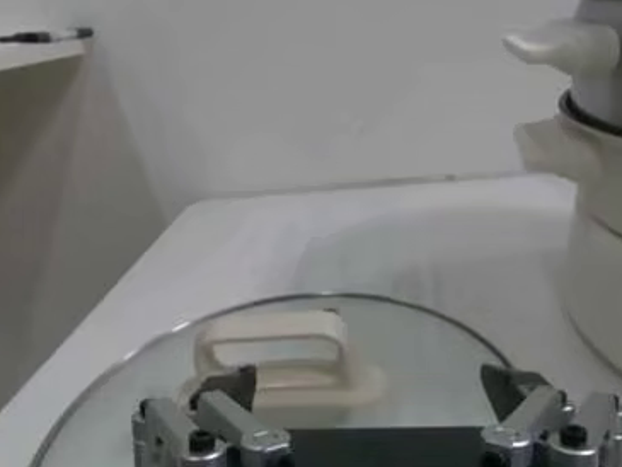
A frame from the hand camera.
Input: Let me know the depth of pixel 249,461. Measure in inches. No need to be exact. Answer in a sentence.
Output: Looking through the camera, pixel 249,461 is about 6 inches away.
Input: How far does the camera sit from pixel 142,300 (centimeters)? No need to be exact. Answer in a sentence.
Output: Along the camera's viewing axis, pixel 142,300 is 50 centimeters out.
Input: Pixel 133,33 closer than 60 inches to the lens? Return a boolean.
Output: True
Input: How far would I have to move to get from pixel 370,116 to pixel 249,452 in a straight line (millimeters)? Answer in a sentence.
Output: Measured in 3D, the distance from pixel 370,116 to pixel 249,452 is 565 millimeters.
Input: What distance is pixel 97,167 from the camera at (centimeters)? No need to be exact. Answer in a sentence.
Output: The distance from the camera to pixel 97,167 is 74 centimeters.
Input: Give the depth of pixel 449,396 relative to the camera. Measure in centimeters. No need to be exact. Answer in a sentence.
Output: The estimated depth of pixel 449,396 from the camera is 33 centimeters.
